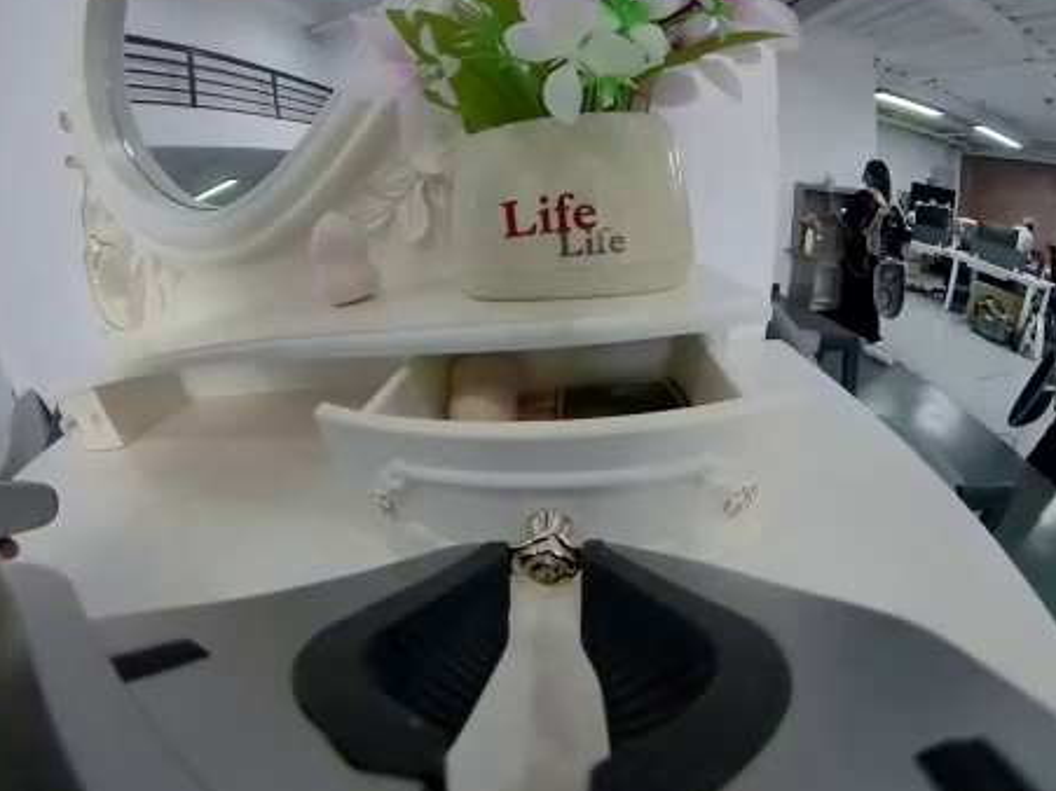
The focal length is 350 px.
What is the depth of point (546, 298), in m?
0.153
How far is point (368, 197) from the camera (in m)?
0.237
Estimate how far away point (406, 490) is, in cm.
10.4
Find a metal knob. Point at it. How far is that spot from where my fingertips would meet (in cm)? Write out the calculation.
Where the fingertips would meet: pixel (520, 540), depth ≈ 10.7 cm
Metal knob: pixel (544, 544), depth ≈ 9.4 cm
Ahead = object depth - fingertip depth = 9.4 - 10.7 = -1.3 cm
Right of the fingertips ≈ 0.8 cm
Down from the fingertips ≈ -0.5 cm
Total distance = √(ahead² + right² + down²) = √((-1.3)² + 0.8² + (-0.5)²) = 1.6 cm
